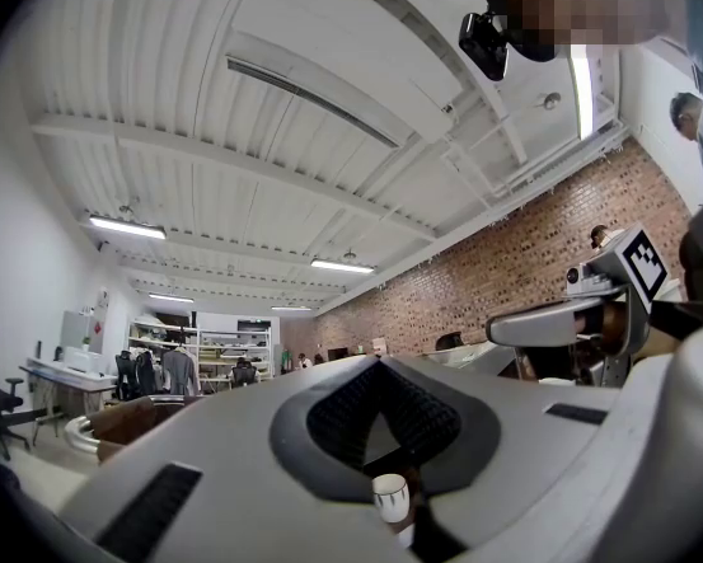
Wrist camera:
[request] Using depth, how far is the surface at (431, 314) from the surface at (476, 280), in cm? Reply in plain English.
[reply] Close to 94 centimeters.
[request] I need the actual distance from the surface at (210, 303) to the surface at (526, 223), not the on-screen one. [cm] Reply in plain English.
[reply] They're about 630 centimeters apart.
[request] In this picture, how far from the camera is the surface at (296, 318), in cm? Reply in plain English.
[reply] 467 centimeters from the camera.
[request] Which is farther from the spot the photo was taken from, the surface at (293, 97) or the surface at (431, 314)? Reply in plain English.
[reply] The farther one is the surface at (431, 314).
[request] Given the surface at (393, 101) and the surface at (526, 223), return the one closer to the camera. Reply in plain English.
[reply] Closer: the surface at (393, 101)
